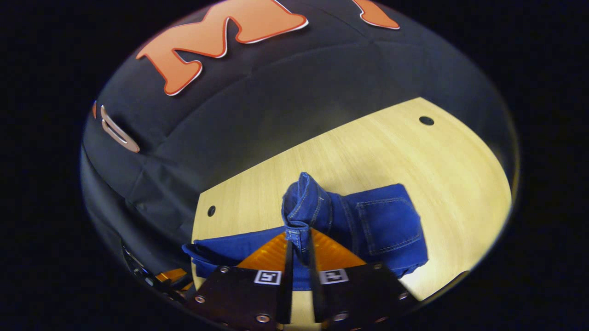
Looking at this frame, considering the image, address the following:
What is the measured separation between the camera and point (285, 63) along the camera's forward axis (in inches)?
9.45

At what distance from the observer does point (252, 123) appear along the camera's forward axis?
369 mm

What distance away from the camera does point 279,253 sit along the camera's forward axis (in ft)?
0.318

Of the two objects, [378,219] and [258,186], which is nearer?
[378,219]

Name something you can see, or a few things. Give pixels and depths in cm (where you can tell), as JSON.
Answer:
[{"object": "waistband", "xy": [301, 202]}, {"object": "jeans", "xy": [382, 225], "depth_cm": 20.8}, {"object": "table", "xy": [391, 151], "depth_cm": 33.3}]

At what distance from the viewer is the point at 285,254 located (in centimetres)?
9.5

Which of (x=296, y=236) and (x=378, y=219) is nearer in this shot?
(x=296, y=236)

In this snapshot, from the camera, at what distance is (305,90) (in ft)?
1.035

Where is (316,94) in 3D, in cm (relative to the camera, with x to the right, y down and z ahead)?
(5.4, -22.1, 33.2)

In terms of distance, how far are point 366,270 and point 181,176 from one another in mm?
637

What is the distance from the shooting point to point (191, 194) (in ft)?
1.842

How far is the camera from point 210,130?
34.3cm

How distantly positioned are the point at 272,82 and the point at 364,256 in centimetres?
43.4

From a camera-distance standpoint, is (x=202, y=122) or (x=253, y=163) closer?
(x=202, y=122)

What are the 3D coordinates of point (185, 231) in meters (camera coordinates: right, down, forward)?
(-0.646, 0.412, 0.601)

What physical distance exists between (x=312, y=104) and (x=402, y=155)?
287 mm

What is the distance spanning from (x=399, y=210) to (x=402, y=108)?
470 mm

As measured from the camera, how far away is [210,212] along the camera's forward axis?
514 mm
